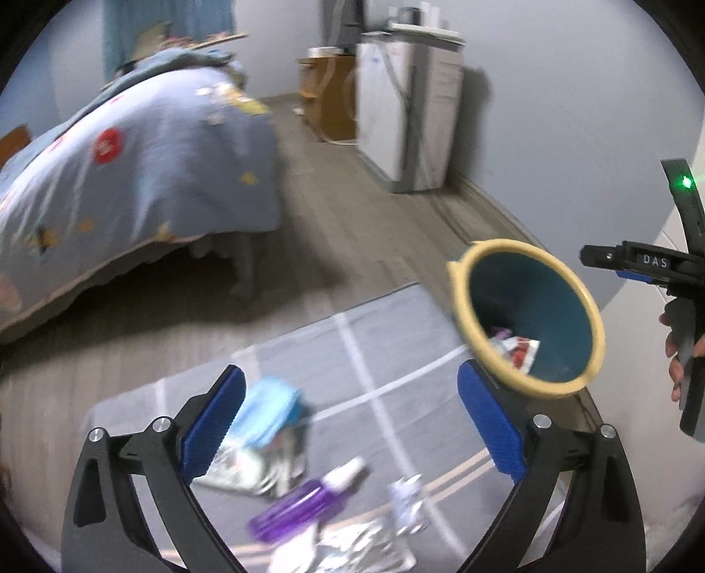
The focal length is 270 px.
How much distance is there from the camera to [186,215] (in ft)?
1.40

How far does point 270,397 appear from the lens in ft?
0.77

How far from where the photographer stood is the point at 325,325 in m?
0.33

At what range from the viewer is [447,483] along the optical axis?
0.21 meters

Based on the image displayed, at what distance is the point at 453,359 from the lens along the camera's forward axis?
0.959 ft

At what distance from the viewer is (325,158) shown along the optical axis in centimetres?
118.6

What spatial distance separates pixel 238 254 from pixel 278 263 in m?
0.15

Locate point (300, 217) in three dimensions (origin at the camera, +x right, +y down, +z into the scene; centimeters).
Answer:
(-17.2, -24.2, 86.0)

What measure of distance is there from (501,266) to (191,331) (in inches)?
26.70

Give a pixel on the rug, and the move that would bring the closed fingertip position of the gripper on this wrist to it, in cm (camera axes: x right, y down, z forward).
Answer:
(387, 348), offset (4.0, 3.1, 17.5)

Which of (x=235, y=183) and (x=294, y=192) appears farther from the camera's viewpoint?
(x=294, y=192)

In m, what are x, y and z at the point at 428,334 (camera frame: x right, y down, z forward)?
(0.090, 0.052, 0.314)

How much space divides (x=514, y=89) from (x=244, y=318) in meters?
1.01

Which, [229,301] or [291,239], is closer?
[229,301]

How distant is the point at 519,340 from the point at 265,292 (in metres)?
0.59

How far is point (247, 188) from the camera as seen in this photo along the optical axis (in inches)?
18.61

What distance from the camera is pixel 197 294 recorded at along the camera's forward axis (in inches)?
25.40

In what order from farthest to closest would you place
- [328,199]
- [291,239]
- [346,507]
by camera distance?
[328,199]
[291,239]
[346,507]
